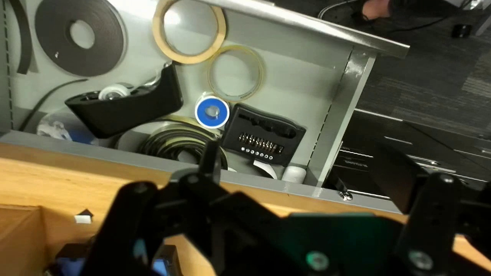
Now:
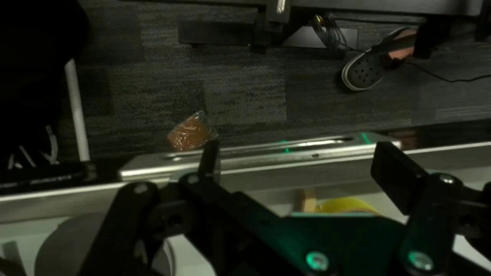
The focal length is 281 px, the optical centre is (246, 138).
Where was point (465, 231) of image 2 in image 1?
on the gripper
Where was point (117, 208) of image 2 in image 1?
on the gripper
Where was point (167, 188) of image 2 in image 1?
on the gripper
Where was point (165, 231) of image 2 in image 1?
on the gripper
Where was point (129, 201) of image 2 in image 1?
on the gripper
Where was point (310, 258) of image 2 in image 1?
on the gripper
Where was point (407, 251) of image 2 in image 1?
on the gripper
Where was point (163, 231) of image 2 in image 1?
on the gripper
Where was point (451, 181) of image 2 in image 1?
on the gripper
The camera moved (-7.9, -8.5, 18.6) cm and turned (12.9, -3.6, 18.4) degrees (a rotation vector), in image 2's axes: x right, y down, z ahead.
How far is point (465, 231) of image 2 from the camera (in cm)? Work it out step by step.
In image 1: it moves with the camera, so can't triangulate
Depth ≈ 11.5 cm
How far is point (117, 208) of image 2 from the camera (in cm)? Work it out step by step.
In image 1: it moves with the camera, so can't triangulate
Depth ≈ 9.4 cm
